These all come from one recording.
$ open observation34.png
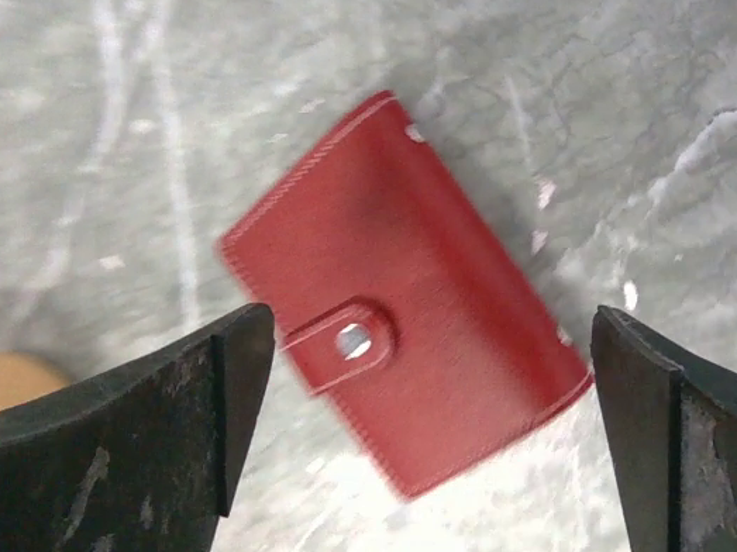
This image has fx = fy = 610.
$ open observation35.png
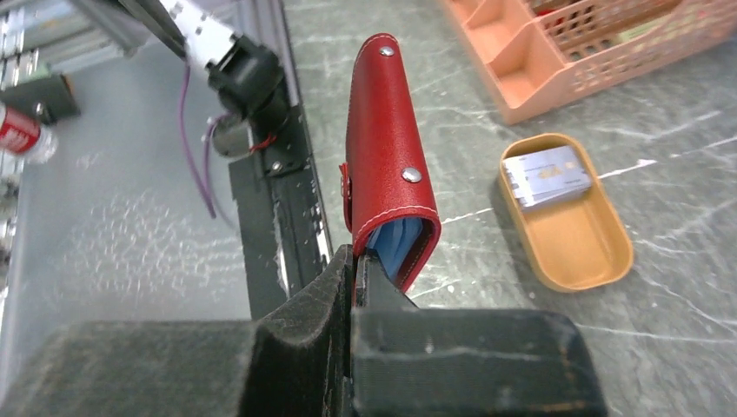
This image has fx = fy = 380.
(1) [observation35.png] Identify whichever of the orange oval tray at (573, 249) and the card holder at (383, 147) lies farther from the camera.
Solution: The orange oval tray sits farther back.
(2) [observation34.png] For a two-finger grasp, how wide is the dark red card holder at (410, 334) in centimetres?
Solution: Somewhere near 10 cm.
